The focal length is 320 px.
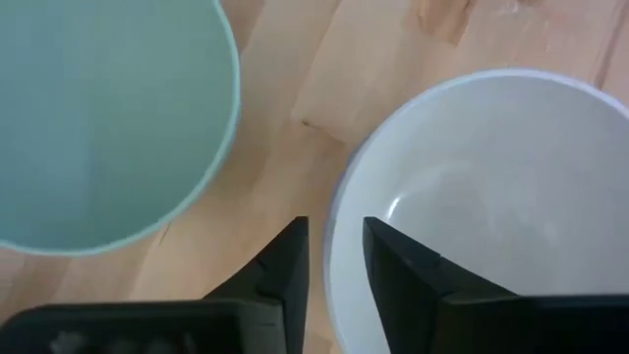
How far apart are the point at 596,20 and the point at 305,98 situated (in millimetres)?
214

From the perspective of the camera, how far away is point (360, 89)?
0.705 feet

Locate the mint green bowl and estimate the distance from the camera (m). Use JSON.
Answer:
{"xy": [98, 118], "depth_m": 0.195}

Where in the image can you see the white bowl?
(491, 206)

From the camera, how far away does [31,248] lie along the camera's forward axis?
0.13m

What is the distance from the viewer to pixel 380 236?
0.09 m

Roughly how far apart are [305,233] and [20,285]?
223mm

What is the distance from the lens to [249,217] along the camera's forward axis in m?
0.21

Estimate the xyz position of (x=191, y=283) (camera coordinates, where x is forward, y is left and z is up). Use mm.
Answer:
(205, 78, -70)

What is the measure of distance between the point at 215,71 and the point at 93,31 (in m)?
0.09

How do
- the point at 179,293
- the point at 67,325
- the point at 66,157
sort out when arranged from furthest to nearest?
the point at 179,293
the point at 66,157
the point at 67,325

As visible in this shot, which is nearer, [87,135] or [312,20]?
[87,135]

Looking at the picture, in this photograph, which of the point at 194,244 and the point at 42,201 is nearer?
the point at 42,201

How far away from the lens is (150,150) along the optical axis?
0.20 metres

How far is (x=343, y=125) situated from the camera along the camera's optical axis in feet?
0.70

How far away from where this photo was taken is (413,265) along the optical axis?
0.07 metres

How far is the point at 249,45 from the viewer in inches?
8.41

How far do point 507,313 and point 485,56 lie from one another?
0.22 meters

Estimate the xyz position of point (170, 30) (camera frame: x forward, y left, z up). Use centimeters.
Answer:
(17.8, 8.0, 8.1)
